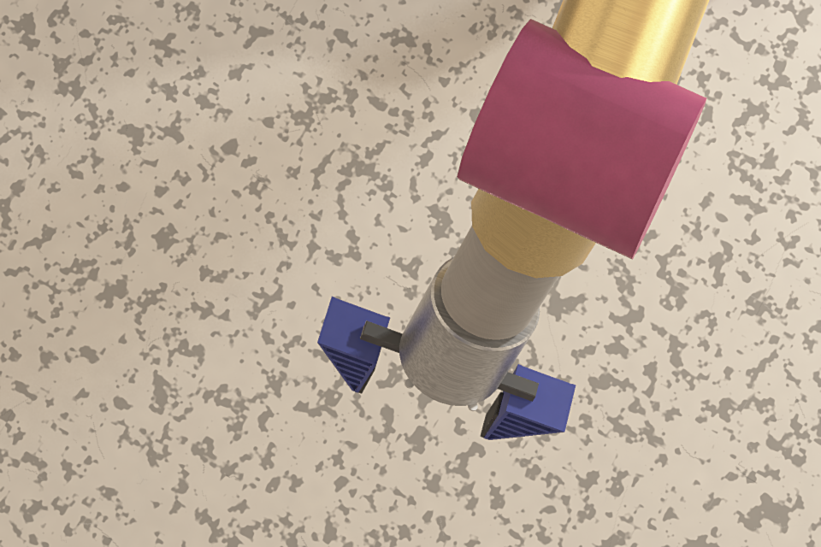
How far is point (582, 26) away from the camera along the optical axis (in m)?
1.085

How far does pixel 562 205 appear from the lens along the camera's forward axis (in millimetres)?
1078

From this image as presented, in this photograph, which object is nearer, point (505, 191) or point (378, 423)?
point (505, 191)

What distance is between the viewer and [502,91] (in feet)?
3.502

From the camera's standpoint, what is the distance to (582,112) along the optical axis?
1065 mm

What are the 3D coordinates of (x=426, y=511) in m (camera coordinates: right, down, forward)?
(0.011, 0.159, 1.674)

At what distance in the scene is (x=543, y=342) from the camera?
5.585ft

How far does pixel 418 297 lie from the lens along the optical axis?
1710mm

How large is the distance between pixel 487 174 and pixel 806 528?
66.6 centimetres

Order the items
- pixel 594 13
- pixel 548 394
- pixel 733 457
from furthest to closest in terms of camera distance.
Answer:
pixel 733 457 > pixel 548 394 > pixel 594 13

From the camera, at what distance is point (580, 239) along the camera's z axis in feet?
3.678

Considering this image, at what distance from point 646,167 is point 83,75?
30.16 inches

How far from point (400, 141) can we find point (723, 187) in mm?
225

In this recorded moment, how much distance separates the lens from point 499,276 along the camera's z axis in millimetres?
1160

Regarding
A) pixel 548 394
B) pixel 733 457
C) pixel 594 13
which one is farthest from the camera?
pixel 733 457

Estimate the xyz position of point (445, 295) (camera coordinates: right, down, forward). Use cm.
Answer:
(1.7, 1.0, 120.4)

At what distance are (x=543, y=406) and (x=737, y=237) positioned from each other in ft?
1.576

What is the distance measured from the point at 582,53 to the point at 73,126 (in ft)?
2.380

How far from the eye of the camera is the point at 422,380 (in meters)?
1.245

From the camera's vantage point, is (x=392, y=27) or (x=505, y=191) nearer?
(x=505, y=191)

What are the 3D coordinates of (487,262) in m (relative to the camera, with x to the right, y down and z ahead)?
(0.036, -0.005, 1.159)

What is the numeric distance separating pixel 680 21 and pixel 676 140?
0.060 metres
